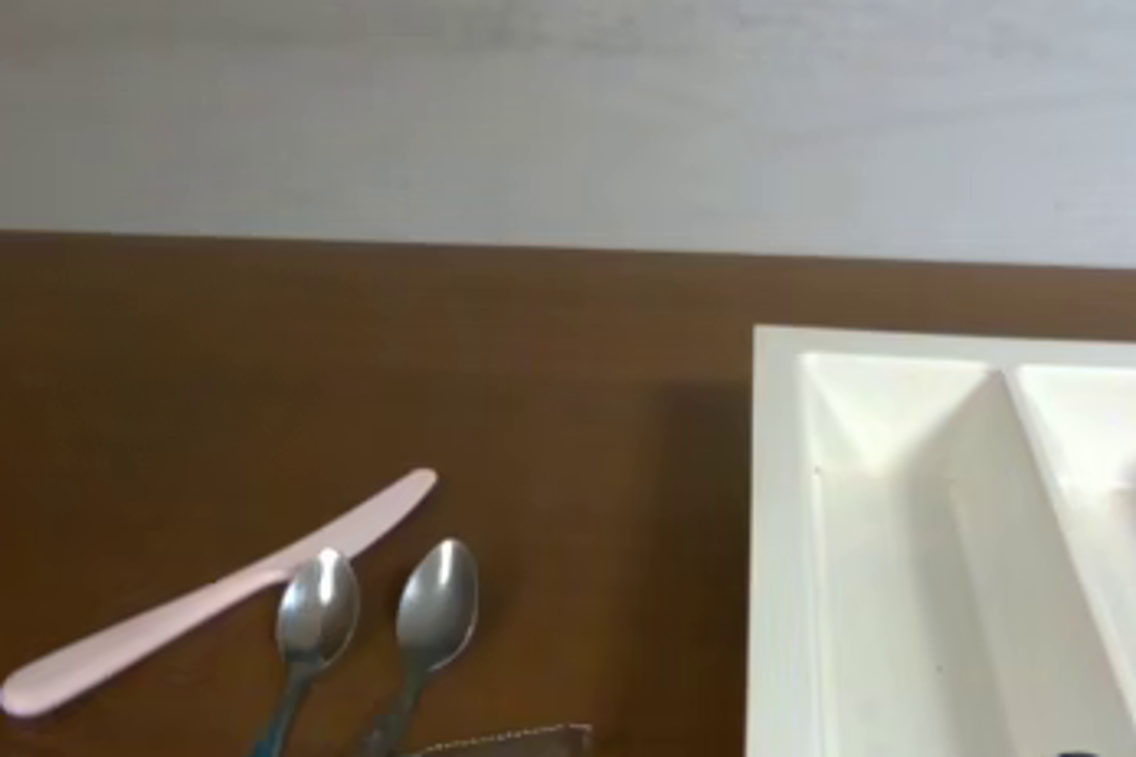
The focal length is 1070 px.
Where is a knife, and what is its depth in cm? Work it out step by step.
Location: (54, 679)
Endpoints: (1, 706), (432, 490)
Size in the image = √((432 - 1)² + (706 - 490)²) = 482 px
Actual size ≈ 16.8 cm
Depth = focal length · actual size / size in the image = 1070 · 16.8 / 482 = 37.3 cm
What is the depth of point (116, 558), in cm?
40.0
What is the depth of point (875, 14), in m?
0.527
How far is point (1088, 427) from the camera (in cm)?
40.4
